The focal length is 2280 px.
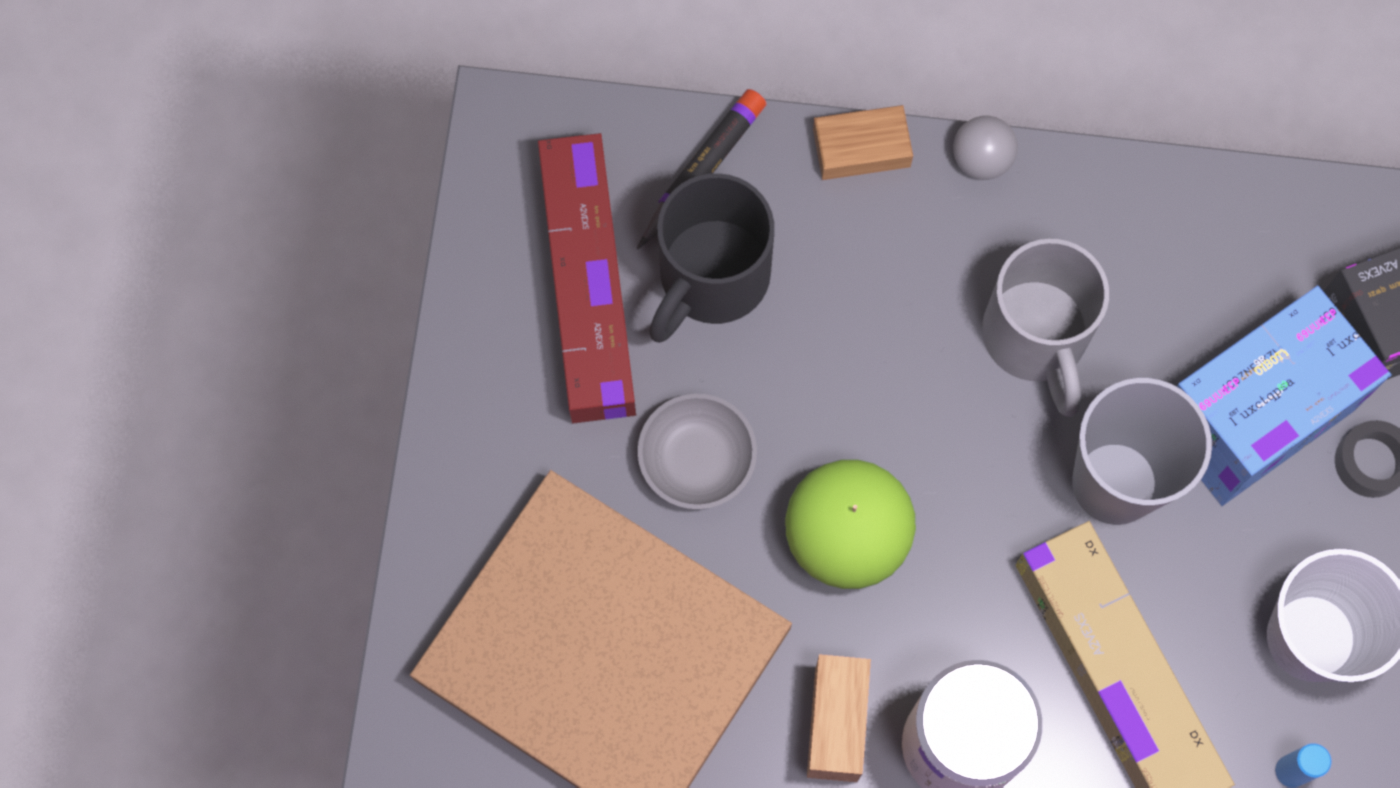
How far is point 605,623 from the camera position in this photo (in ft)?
4.71

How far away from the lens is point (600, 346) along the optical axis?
57.98 inches

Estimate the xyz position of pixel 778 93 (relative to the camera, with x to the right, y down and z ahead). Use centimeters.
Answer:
(7.9, -30.2, 229.0)

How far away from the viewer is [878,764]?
1434 mm

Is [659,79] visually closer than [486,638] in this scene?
No

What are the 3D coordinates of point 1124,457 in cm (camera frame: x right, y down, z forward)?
(27.6, 4.1, 148.4)

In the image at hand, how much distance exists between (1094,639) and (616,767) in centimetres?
30.7

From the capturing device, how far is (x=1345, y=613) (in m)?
1.45

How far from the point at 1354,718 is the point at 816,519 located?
0.37 metres

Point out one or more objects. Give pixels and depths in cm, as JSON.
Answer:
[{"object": "block", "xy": [862, 142], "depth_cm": 152.4}, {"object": "cup", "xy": [1337, 618], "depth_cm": 145.4}]

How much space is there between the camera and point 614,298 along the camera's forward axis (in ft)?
4.86

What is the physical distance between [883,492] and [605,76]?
98.7 cm

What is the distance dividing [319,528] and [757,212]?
837 mm

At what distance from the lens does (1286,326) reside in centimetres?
142.2

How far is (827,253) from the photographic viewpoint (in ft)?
5.01

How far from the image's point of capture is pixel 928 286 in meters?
1.52

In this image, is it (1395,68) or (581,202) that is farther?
(1395,68)

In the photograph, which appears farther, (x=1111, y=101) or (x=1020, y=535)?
(x=1111, y=101)
